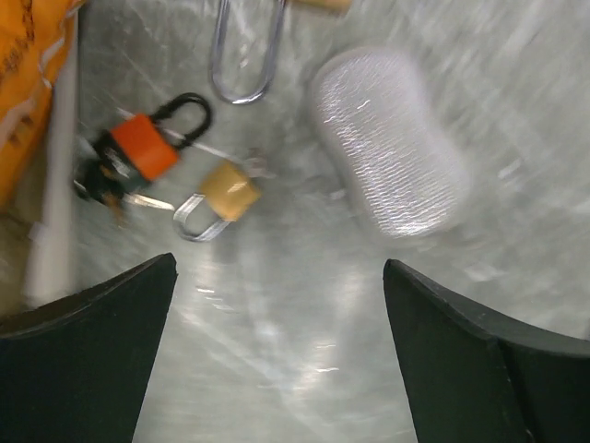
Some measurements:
### what sideways move puts the gripper in line with the padlock at (228, 189)?
With respect to the gripper tips, the lateral displacement of the padlock at (228, 189) is 0.043 metres left.

